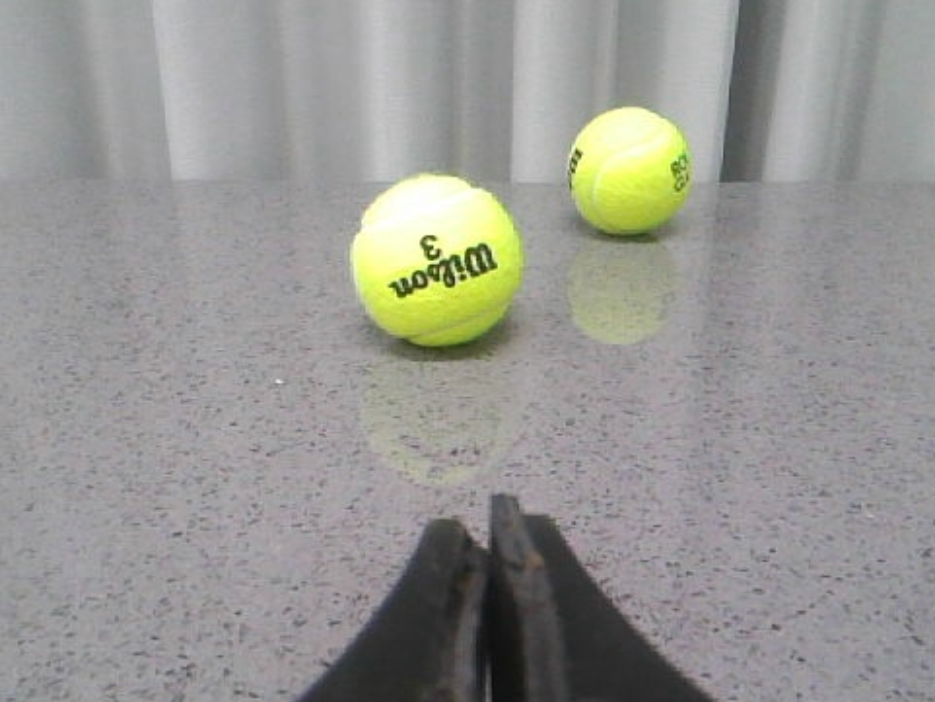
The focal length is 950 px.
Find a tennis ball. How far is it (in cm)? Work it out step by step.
Pixel: (436, 245)
Opposite edges: (361, 231), (515, 291)
Span in the image = √((515 − 361)² + (291 − 231)²) = 165 px
Actual span ≈ 6.5 cm
Distance from the camera = focal length × actual span ÷ span in the image = 950 × 6.5 ÷ 165 = 37.4 cm
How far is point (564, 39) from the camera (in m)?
0.617
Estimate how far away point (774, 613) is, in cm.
23.9
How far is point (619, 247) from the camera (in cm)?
51.4
